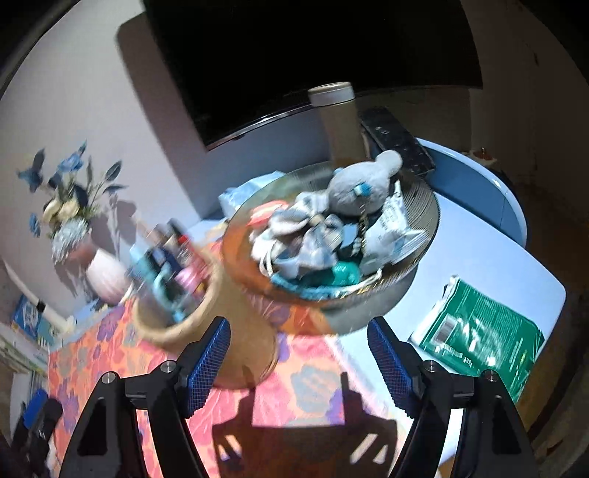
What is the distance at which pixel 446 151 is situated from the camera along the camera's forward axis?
0.902 feet

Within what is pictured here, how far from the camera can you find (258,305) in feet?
0.890

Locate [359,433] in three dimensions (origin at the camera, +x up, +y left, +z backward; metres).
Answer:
(-0.144, -0.052, -0.143)

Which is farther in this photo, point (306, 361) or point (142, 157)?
point (142, 157)

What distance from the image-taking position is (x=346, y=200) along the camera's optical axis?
20.7 centimetres

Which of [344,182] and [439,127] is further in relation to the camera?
[439,127]

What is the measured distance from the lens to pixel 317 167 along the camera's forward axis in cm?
36.9

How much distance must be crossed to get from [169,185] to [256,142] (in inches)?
8.52

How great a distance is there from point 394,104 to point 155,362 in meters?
0.799

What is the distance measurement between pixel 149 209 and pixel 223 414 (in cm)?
46.0

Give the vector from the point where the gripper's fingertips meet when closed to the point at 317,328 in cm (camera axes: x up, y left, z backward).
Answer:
(-3.4, -2.0, -10.1)

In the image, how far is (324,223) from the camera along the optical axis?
21.9 cm

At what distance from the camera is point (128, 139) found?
0.324 meters

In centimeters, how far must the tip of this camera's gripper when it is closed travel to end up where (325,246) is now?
10.1

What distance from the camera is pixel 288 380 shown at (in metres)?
0.198

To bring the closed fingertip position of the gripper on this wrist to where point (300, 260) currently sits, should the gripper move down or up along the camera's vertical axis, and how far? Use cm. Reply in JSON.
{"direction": "up", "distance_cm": 3.7}

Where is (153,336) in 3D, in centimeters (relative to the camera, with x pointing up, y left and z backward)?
(-5.2, 9.9, -12.7)

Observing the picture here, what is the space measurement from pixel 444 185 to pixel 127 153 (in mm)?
620

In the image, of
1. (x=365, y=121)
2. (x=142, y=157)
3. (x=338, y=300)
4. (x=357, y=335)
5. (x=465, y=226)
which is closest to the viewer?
(x=338, y=300)

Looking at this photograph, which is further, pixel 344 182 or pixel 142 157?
pixel 142 157

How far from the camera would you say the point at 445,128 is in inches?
24.08

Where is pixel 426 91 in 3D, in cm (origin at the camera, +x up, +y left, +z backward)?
(55.0, -41.7, -49.2)

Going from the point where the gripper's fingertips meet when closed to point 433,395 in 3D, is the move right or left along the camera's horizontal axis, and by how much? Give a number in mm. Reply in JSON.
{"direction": "right", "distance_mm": 43}

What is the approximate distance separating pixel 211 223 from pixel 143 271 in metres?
0.343

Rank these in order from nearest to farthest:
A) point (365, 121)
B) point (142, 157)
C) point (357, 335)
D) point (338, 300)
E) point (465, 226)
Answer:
point (338, 300)
point (357, 335)
point (465, 226)
point (365, 121)
point (142, 157)

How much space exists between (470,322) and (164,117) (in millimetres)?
589

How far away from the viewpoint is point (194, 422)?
18.3cm
